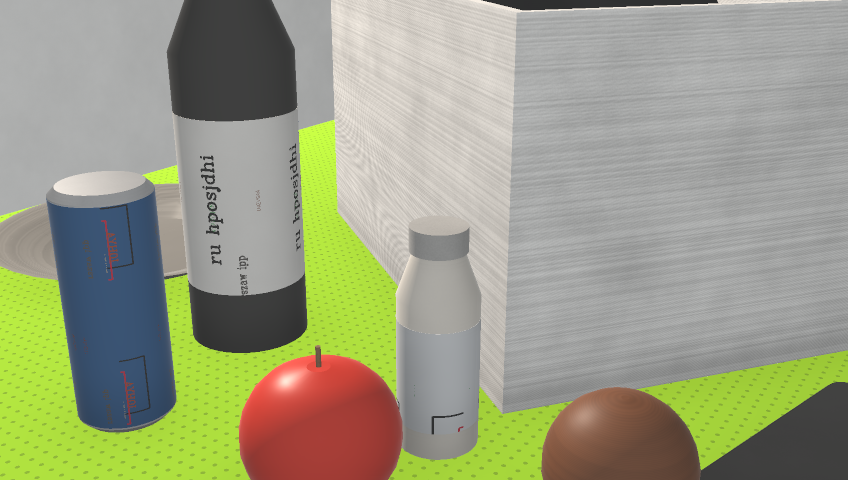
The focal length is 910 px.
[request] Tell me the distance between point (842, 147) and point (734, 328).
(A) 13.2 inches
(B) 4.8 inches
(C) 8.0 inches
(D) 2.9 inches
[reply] B
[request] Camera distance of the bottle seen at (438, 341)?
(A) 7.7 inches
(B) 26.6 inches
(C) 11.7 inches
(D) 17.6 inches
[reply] D
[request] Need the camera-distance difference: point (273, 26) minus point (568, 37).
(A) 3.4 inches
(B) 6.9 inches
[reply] A
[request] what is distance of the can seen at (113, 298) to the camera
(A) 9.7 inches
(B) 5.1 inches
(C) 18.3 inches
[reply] C
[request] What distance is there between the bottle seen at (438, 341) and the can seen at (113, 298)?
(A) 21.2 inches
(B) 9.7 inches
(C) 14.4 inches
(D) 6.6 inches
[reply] D
